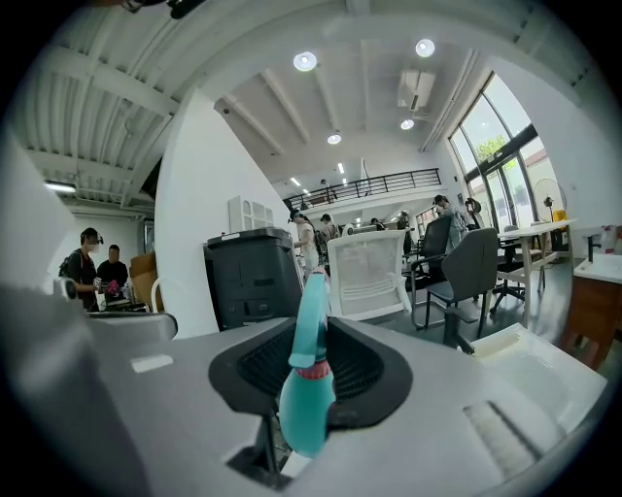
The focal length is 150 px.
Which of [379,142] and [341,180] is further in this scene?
[341,180]

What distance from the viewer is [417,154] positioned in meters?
4.451

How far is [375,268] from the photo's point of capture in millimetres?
787

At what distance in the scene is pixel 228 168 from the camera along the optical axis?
6.918ft

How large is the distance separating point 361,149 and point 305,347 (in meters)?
6.532

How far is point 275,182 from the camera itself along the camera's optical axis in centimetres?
609.0

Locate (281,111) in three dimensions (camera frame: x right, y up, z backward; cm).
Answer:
(-102.2, 448.5, -378.5)

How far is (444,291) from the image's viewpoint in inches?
30.37

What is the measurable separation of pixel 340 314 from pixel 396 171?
20.125 feet

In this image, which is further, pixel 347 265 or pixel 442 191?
pixel 442 191

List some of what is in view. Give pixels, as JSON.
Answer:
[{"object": "spray bottle", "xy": [306, 407]}]

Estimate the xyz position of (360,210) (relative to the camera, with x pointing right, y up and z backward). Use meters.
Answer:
(1.903, 1.420, -5.565)

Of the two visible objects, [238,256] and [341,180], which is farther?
[341,180]

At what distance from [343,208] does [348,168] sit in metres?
1.740

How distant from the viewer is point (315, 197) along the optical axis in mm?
6242

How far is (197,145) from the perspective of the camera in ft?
4.758

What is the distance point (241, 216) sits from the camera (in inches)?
82.32

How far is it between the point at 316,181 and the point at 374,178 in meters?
2.456
